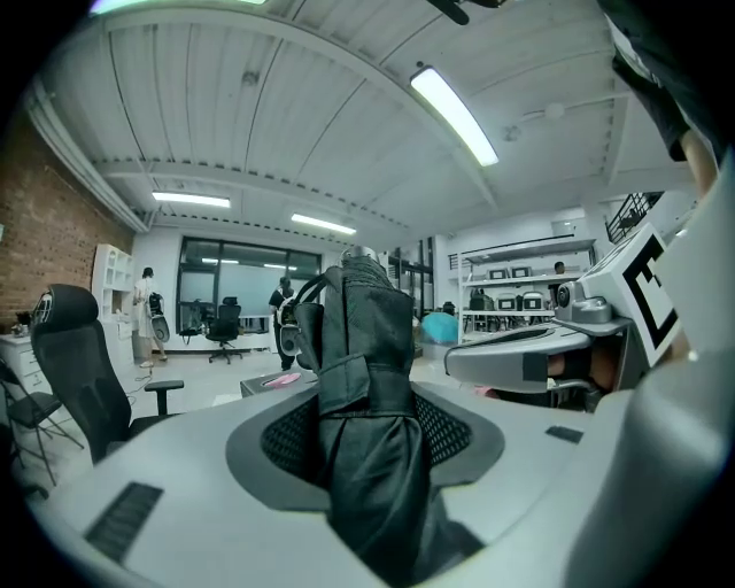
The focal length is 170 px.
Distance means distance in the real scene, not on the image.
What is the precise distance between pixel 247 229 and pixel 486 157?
15.006ft

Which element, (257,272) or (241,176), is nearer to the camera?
(241,176)

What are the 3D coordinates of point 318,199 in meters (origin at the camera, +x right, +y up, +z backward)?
(-0.792, 1.599, -2.578)

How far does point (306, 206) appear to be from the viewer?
2.975 meters

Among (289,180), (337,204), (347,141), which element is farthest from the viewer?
(337,204)

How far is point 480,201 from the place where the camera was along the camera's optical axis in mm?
2543

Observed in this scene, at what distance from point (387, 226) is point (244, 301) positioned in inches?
147.19

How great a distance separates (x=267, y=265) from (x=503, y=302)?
497.3 cm

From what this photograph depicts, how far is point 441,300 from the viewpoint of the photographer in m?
7.563

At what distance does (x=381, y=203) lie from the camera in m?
2.938

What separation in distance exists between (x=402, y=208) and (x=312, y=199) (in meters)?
1.648

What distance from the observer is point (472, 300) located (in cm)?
243.3

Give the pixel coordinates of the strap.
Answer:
(365, 371)

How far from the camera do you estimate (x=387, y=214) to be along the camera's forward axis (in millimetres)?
3310

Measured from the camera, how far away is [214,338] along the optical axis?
2517 millimetres

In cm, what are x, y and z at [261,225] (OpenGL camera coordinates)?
(-250.7, 168.7, -358.8)

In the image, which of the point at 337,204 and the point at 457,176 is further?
the point at 337,204

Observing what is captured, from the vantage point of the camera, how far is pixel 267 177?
206.1 centimetres
